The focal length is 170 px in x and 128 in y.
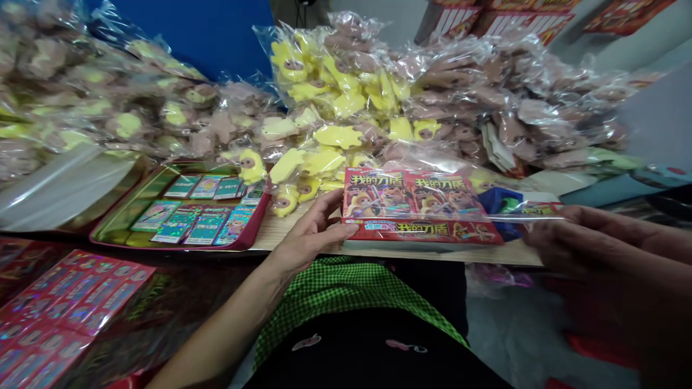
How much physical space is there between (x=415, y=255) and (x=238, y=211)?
39.2cm

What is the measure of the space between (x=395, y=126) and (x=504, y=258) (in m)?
0.459

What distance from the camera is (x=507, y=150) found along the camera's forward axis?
0.429 meters

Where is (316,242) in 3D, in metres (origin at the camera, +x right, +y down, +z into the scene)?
(-0.026, 0.071, 0.190)

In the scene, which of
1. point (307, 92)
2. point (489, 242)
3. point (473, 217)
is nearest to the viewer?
point (489, 242)

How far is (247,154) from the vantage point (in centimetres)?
37.6

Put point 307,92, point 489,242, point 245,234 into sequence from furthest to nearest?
point 307,92 > point 245,234 > point 489,242

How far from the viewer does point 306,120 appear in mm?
380

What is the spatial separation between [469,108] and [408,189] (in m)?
0.395

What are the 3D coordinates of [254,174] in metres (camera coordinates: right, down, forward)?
(-0.188, -0.059, 0.374)

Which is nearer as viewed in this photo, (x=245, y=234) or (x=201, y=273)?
(x=245, y=234)

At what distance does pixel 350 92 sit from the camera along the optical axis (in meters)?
0.378

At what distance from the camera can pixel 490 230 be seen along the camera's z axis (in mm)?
227

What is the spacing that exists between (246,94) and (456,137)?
57.4 cm

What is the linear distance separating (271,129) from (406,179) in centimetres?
33.5

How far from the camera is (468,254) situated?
344 mm

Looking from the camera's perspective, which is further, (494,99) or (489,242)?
(494,99)

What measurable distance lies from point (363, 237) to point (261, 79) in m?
0.576

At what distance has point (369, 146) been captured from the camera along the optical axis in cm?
41.9

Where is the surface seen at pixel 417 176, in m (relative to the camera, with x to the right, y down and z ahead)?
(0.129, -0.041, 0.282)

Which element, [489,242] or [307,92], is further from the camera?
[307,92]

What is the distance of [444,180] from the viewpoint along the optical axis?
0.282 metres

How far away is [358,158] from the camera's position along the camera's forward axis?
403 millimetres
